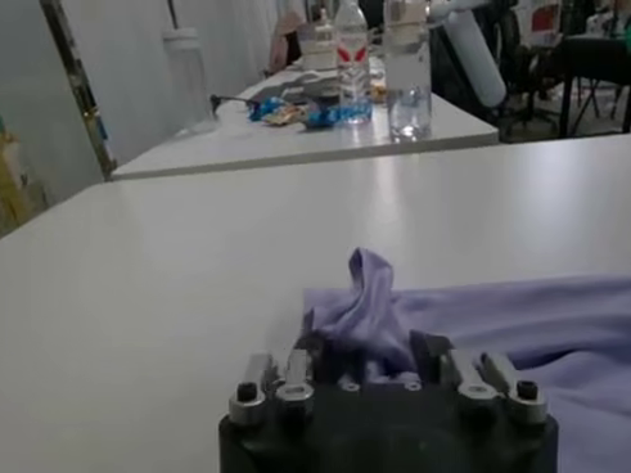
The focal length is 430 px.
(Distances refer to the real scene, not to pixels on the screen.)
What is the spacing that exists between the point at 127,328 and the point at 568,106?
329.3 centimetres

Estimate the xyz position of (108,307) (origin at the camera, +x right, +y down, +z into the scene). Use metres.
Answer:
(-0.145, 0.050, 0.309)

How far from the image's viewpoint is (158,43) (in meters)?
2.542

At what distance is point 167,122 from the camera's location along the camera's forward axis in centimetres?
255.2

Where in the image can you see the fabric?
(369, 302)

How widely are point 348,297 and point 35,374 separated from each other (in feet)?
0.612

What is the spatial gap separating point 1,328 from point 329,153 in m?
0.440

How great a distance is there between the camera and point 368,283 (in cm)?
27.2

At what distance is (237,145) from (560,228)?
21.36 inches

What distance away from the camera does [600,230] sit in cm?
31.4

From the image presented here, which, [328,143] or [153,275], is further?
[328,143]

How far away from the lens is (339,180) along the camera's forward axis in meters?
0.499

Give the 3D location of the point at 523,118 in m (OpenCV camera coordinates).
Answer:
(1.887, -1.065, 3.708)

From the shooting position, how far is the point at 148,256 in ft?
1.240

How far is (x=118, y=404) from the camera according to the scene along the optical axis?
22.1 centimetres

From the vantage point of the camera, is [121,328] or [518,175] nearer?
[121,328]

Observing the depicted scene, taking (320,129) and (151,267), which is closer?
(151,267)

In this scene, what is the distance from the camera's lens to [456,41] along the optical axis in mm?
1987
